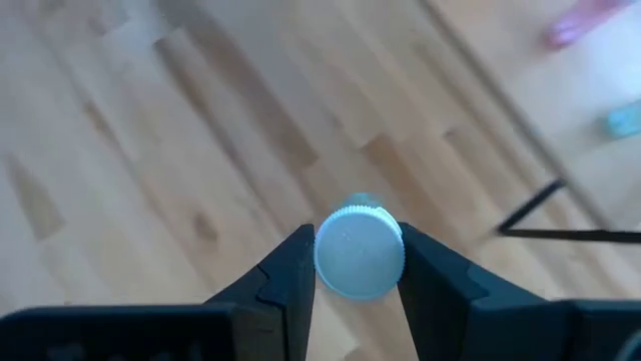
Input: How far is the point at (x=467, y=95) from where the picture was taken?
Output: Roughly 40 centimeters
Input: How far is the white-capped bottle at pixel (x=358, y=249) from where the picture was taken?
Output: Roughly 9 centimeters
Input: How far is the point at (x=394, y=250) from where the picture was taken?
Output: Roughly 9 centimeters
